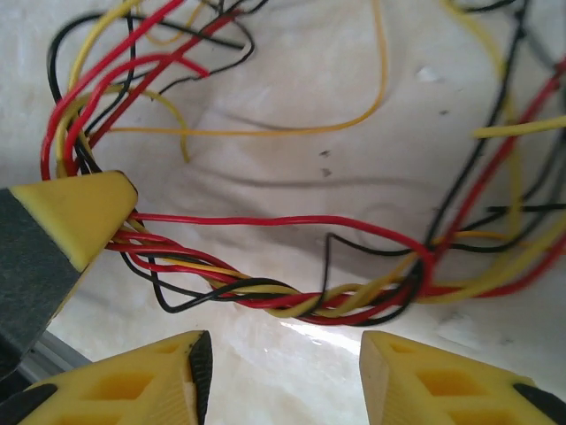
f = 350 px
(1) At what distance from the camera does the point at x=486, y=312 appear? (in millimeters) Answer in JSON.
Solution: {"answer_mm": 122}
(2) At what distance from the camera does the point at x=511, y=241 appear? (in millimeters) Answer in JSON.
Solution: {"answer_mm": 118}
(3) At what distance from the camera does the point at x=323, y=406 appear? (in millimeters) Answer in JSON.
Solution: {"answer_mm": 154}
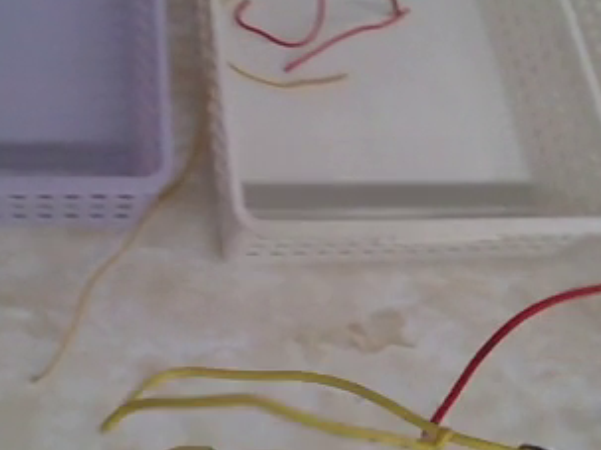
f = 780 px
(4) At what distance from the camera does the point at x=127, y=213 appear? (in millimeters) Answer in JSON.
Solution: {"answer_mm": 454}
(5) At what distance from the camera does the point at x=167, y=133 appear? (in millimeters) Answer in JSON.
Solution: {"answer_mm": 423}
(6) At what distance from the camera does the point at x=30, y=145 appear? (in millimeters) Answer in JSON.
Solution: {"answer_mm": 484}
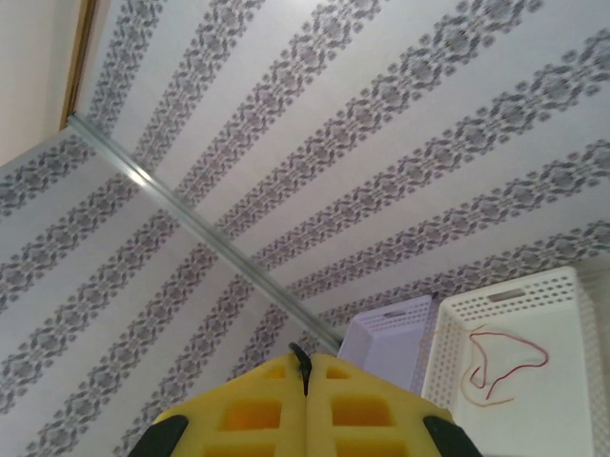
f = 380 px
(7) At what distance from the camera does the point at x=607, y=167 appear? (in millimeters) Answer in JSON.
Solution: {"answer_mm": 532}
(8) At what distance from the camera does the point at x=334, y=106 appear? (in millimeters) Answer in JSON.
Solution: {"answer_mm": 645}
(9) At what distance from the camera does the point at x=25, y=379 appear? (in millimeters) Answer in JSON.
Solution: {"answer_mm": 702}
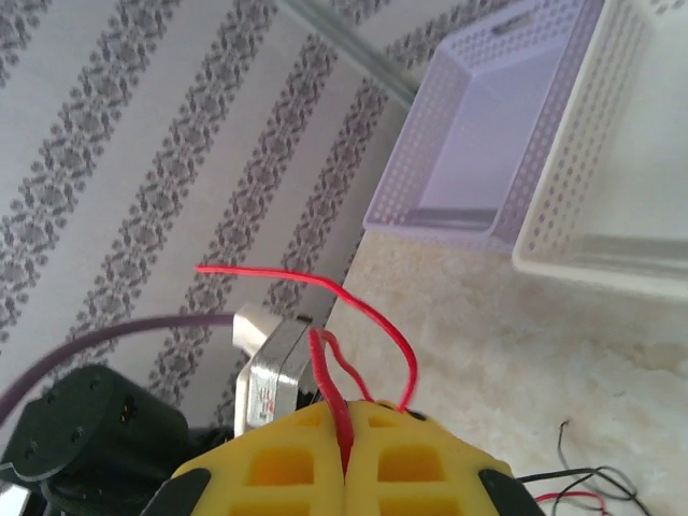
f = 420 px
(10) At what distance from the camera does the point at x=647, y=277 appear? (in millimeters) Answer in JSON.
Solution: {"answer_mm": 296}
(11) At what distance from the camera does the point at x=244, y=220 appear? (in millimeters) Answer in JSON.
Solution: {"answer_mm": 747}
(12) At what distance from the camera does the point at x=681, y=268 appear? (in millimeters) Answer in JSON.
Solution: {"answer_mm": 354}
